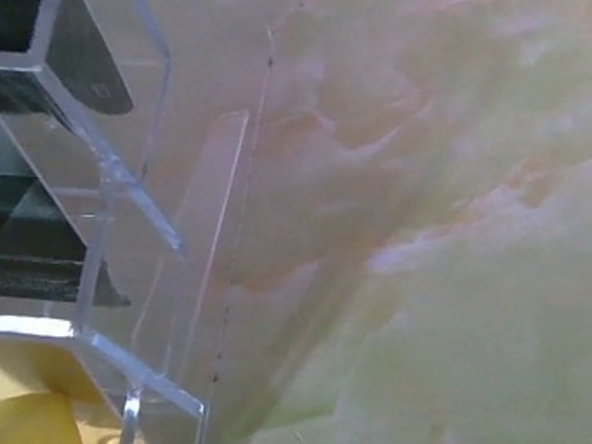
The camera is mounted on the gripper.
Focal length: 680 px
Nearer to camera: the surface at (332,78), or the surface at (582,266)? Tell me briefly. The surface at (582,266) is in front.
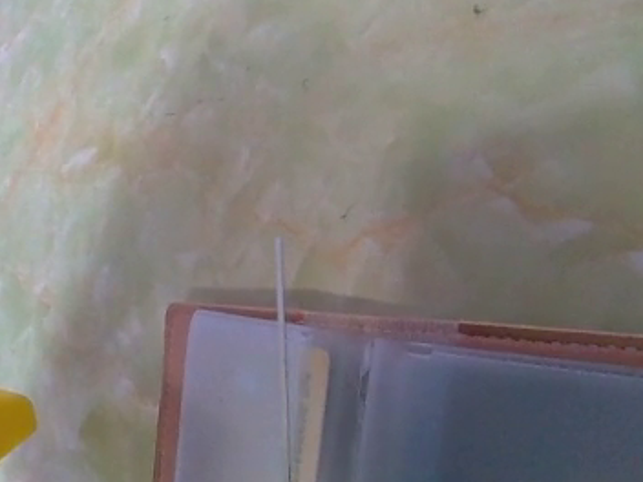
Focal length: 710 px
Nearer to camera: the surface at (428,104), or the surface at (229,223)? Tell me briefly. The surface at (428,104) is in front.
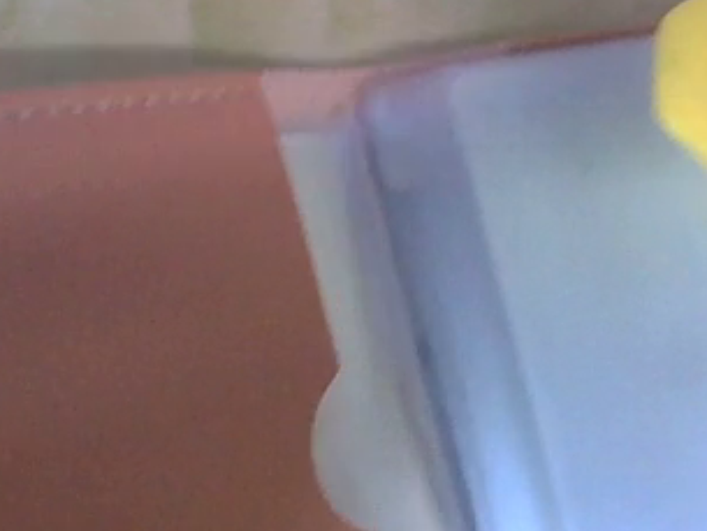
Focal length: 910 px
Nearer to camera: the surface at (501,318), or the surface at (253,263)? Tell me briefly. The surface at (253,263) is in front.
